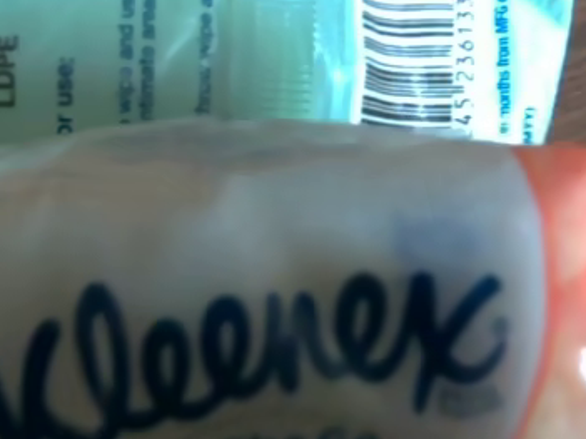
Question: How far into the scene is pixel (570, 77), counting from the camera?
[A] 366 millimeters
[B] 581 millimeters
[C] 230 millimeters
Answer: [C]

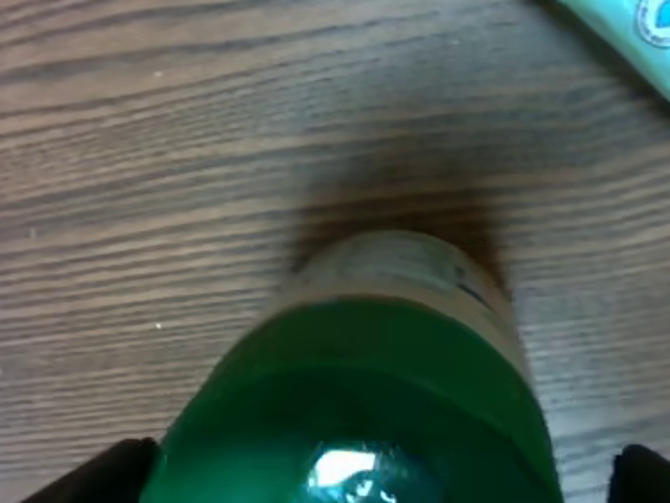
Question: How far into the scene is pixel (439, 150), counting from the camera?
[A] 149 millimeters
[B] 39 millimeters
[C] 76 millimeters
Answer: [A]

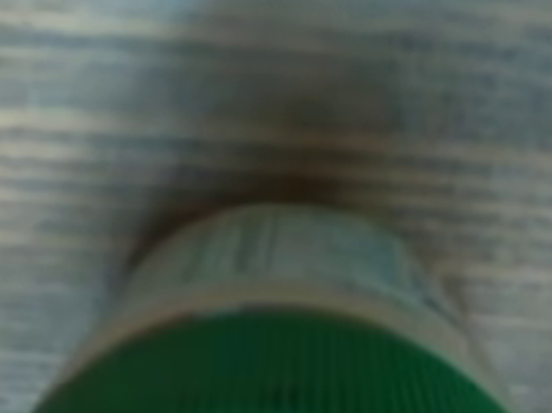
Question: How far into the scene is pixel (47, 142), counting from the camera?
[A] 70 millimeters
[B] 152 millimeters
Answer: [B]

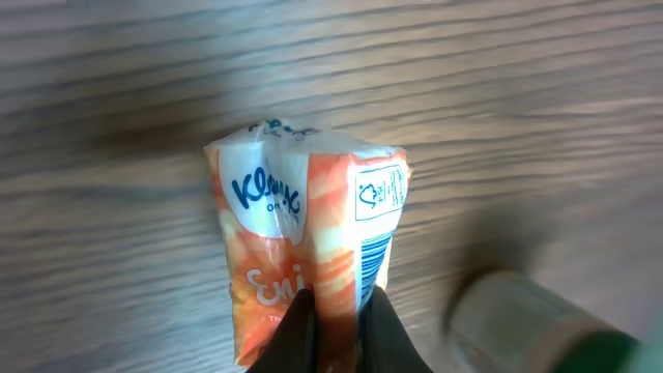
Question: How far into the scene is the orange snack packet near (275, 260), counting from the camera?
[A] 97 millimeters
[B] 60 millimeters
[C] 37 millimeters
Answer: [A]

